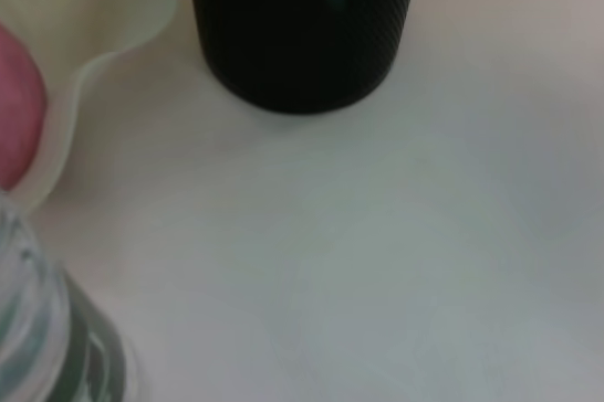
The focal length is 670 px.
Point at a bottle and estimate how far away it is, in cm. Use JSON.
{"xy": [297, 46], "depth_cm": 22.5}
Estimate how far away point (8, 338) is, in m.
0.119
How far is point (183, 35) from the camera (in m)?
0.268
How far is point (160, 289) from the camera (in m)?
0.229
